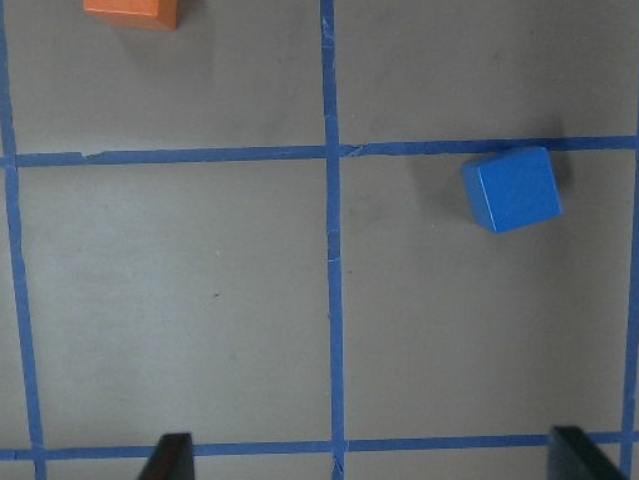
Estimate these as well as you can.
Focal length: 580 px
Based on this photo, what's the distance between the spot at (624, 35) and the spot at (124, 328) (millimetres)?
Just about 446 millimetres.
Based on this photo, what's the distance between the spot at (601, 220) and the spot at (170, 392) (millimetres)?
Just about 369 millimetres.
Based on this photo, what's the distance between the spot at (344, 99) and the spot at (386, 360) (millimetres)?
Just about 208 millimetres.
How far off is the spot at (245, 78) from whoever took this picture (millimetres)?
About 435 millimetres from the camera.
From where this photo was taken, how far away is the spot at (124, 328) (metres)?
0.466 metres from the camera.
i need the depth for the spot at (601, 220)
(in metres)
Around 0.449 metres.
